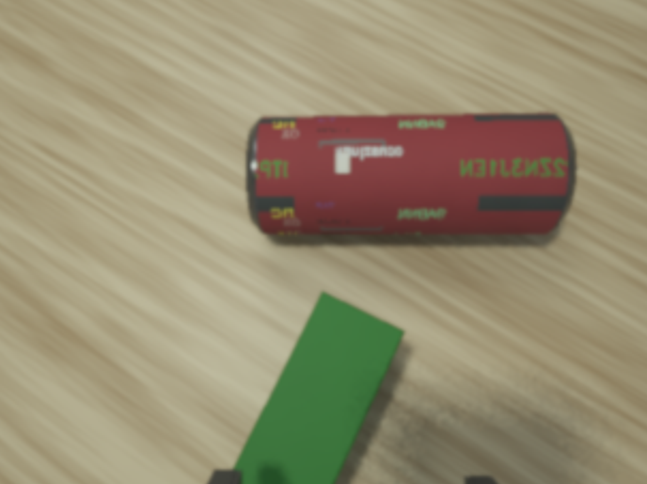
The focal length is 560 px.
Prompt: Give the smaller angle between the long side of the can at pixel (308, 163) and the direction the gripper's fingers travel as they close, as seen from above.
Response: about 0°

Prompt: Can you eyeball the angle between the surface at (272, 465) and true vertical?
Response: about 90°

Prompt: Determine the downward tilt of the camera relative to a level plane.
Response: about 75°

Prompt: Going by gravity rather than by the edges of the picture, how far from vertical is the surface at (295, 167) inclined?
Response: about 76°

